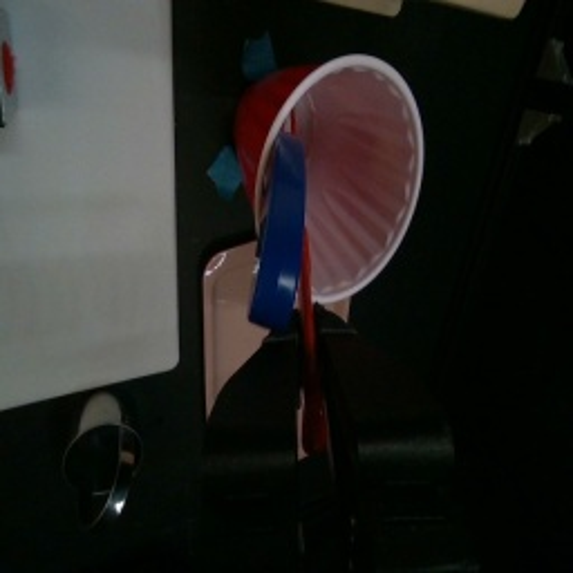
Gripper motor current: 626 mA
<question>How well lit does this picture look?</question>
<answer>Quite dim, with dark shadows</answer>
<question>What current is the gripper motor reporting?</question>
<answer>The gripper motor current is 626 mA.</answer>
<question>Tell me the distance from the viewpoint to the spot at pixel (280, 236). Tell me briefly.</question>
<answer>Around 12.3 centimetres.</answer>
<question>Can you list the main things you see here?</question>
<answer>Red and white cup, blue ring-like object, red stick-like object, white board, pink tray, blue tape, shiny metal ring, black gripper</answer>
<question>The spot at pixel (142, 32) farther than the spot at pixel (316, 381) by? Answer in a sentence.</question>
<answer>The spot at pixel (142, 32) sits 10.0 centimetres further back.</answer>
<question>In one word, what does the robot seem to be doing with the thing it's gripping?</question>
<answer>Placing</answer>
